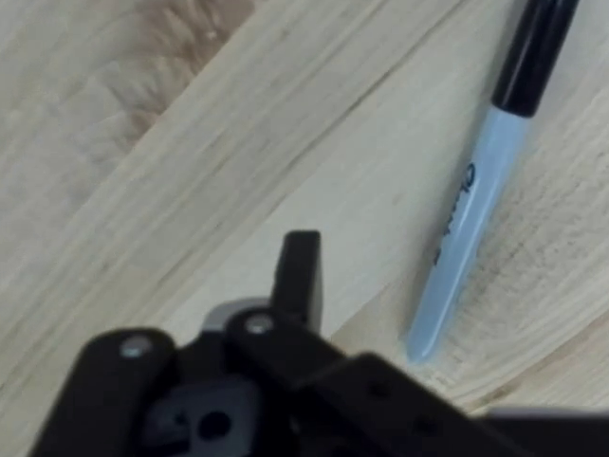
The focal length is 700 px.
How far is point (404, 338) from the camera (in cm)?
22.7
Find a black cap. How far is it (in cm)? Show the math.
Location: (547, 16)
Endpoints: (526, 9), (569, 26)
Size in pixels = √((569 - 526)² + (26 - 9)²) = 46 px
Actual size ≈ 1.2 cm
Distance = focal length · actual size / size in pixels = 700 · 1.2 / 46 = 18.3 cm
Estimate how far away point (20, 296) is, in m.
0.22
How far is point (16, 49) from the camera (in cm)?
19.2
